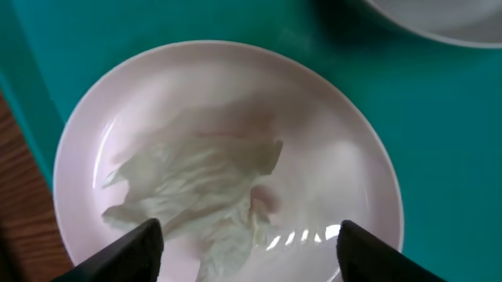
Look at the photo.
Prompt: Before grasping the crumpled white napkin near (197, 184), should you move the gripper right? Return a boolean.
Response: false

Prompt: From the tips of the fingers, how far forward along the approach axis is the crumpled white napkin near (197, 184), in millimetres?
Response: around 52 mm

